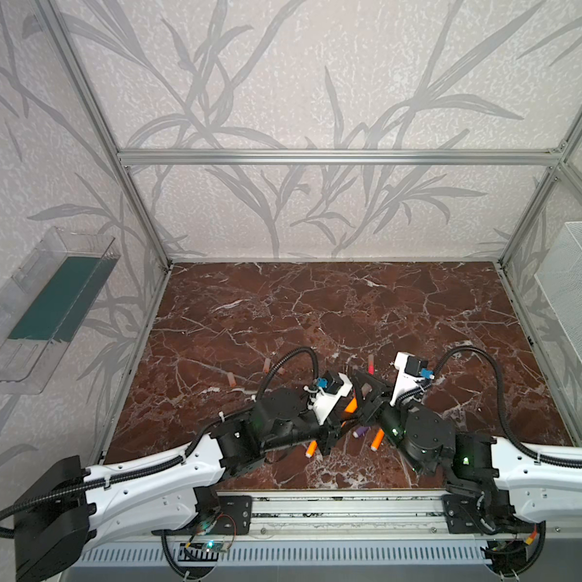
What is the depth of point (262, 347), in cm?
101.8
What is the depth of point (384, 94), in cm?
86.7
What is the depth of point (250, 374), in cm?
96.6
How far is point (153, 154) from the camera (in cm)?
95.9
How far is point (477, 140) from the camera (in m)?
0.96
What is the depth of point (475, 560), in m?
0.71
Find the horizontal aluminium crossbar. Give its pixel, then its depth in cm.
(122, 156), 95.4 cm
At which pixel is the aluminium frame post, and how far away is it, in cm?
(81, 75), 80.0 cm
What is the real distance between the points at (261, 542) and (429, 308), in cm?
75.7
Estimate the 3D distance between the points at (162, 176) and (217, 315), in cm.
43.1
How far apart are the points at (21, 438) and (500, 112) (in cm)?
128.7
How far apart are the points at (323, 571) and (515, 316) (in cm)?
85.7
